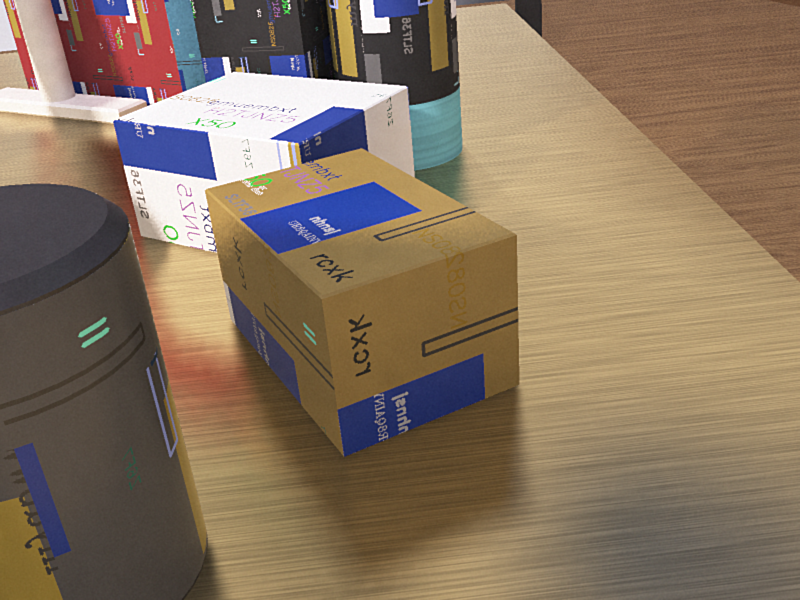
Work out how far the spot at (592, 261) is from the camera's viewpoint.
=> The depth is 40.5 cm.
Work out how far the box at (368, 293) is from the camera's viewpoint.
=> The depth is 27.2 cm.
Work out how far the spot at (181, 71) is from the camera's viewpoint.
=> The depth is 63.2 cm.
